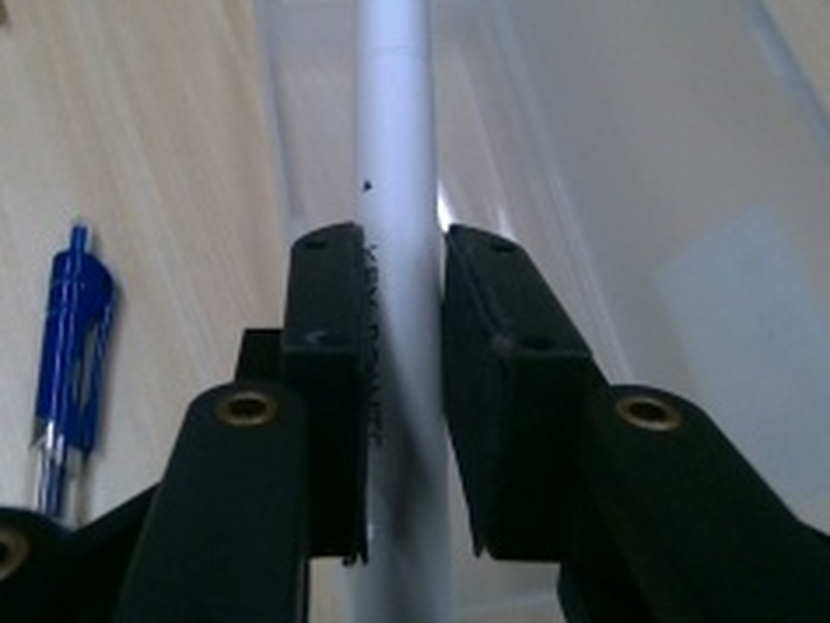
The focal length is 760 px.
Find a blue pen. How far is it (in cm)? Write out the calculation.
Location: (82, 285)
Opposite edges: (38, 368), (101, 377)
Size in the image = sqrt((101 - 38)^2 + (377 - 368)^2) = 64 px
Real size ≈ 1.5 cm
Distance from the camera = focal length * real size / size in the image = 760 * 1.5 / 64 = 17.8 cm
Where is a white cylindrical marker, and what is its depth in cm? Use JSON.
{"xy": [400, 582], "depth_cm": 7.7}
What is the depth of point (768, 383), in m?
0.148
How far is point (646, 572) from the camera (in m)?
0.053
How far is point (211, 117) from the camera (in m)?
0.230
